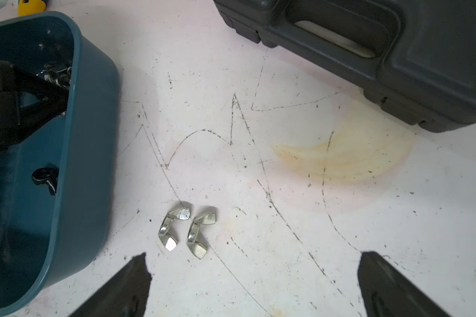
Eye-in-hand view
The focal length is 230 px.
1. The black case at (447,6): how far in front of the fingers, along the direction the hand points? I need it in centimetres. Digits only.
10.3
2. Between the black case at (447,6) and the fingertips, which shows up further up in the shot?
the black case at (447,6)
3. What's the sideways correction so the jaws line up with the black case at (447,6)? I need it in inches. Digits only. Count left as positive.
-4.9
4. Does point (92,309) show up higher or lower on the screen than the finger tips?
lower
